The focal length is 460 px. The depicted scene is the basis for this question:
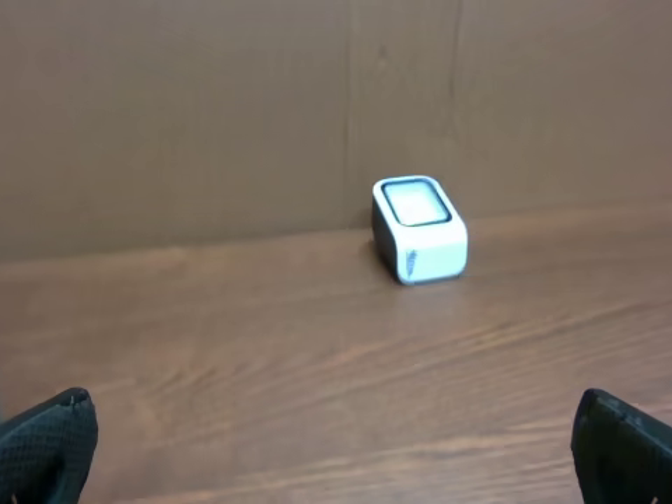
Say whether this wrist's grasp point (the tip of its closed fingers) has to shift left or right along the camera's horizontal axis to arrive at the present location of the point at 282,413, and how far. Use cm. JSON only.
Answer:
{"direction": "left", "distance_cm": 4.1}

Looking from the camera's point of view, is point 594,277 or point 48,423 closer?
point 48,423

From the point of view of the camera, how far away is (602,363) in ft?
1.379

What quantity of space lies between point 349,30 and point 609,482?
1.851 feet

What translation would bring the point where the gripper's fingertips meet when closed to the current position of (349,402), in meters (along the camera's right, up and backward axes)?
(0.014, -0.092, -0.286)

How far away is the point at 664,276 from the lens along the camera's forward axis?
548 millimetres

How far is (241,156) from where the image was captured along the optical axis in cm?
59.8

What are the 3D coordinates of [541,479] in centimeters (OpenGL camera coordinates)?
(14.4, -16.0, -32.0)

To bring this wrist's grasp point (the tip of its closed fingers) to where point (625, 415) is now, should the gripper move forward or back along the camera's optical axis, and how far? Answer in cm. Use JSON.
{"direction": "back", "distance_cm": 1.8}

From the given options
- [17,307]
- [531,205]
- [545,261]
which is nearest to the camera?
[17,307]

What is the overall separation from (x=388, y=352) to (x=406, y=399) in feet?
0.199

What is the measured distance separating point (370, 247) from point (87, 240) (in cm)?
38.4

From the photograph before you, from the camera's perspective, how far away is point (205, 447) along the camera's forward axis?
342mm

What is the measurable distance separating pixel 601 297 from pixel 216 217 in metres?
0.489

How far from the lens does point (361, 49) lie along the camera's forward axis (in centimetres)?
56.4

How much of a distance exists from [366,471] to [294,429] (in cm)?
6.5

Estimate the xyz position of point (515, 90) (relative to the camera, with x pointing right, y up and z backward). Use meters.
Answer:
(0.248, 0.223, -0.629)

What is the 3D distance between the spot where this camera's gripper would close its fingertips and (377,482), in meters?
0.259

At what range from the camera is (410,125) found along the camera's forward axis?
623mm

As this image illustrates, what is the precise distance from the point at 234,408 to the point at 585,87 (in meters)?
0.630

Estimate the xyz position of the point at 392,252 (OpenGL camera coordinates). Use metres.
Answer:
(0.067, -0.001, -0.538)

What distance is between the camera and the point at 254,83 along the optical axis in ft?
1.831

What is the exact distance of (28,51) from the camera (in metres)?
0.496

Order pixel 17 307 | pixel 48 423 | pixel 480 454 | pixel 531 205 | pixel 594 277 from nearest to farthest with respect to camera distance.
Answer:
pixel 48 423
pixel 480 454
pixel 17 307
pixel 594 277
pixel 531 205

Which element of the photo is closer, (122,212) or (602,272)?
(602,272)

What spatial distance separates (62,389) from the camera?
1.291ft

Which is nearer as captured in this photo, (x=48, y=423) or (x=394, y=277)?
(x=48, y=423)
